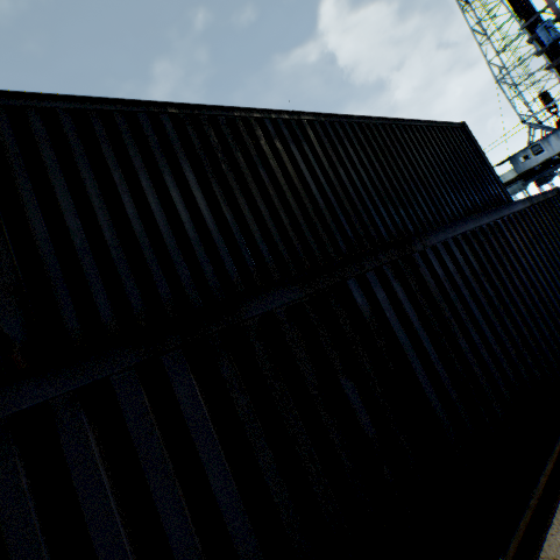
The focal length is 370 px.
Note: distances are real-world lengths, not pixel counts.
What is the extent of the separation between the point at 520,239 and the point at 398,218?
2010 mm

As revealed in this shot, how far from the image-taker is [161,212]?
13.8 feet

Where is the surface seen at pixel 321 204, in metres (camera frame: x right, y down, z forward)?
(0.67, -1.23, 5.88)

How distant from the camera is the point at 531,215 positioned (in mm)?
6850

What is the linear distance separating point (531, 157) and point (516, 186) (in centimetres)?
318

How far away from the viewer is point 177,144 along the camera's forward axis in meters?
4.69

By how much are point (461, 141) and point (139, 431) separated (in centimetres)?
1130

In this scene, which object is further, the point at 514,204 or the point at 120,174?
the point at 514,204

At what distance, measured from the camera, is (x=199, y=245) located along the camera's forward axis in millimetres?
4346

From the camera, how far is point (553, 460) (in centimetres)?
408

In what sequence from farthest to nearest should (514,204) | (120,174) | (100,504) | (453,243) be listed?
(514,204)
(453,243)
(120,174)
(100,504)

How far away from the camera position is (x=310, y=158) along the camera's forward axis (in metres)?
6.15

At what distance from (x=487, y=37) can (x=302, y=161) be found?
133 ft

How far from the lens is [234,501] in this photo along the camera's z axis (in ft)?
7.12

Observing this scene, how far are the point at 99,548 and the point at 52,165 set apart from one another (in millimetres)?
3416

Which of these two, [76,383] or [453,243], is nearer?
[76,383]

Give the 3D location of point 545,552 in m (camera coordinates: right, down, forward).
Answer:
(2.30, 2.34, 3.37)

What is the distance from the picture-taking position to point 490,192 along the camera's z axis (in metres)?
10.1

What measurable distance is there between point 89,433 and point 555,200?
9.74 m

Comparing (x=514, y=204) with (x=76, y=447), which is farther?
(x=514, y=204)

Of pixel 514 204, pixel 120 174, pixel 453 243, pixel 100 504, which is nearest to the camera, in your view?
pixel 100 504

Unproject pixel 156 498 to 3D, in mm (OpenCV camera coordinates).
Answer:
(-629, 1106, 1963)

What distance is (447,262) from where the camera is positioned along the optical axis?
4499 mm
